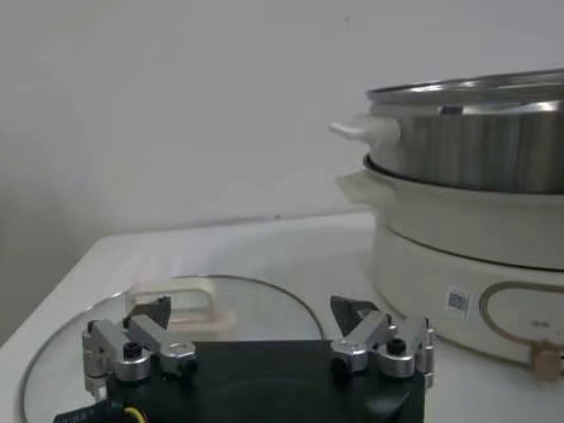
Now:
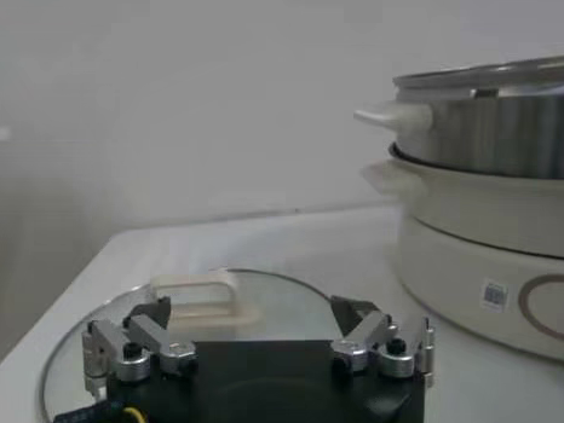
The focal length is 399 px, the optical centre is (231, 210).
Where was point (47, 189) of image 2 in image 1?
[31, 194]
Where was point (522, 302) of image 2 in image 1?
[482, 308]
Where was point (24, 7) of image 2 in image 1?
[8, 14]
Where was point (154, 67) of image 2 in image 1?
[138, 74]
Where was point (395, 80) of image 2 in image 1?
[368, 93]
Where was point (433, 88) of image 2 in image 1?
[402, 104]
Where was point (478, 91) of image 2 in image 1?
[444, 108]
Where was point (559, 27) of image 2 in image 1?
[527, 42]
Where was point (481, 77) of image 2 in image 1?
[446, 95]
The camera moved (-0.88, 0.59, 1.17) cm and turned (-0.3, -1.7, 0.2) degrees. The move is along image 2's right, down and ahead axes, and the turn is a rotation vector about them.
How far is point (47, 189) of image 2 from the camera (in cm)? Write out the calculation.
Same point in image 1: (31, 194)
Lens distortion: small
Without the rotation = (31, 194) rotated by (0.3, 1.7, -0.2) degrees = (46, 193)
Shift in y = 193 - 189 = 4 px, too small to triangulate
Depth ≈ 72.6 cm
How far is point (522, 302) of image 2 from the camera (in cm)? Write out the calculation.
Same point in image 1: (482, 308)
Lens distortion: small
Without the rotation = (482, 308) rotated by (0.3, 1.7, -0.2) degrees = (499, 307)
Shift in x = 499 - 522 = -23 px
Pixels from centre = 499 - 231 = 268 px
Depth = (focal length × move right - pixels from centre × move ahead) / shift = (399 × (-0.88) - 268 × 1.17) / (-23) = (-351.12 - 313.56) / (-23) = -664.68 / (-23) = 28.9 cm
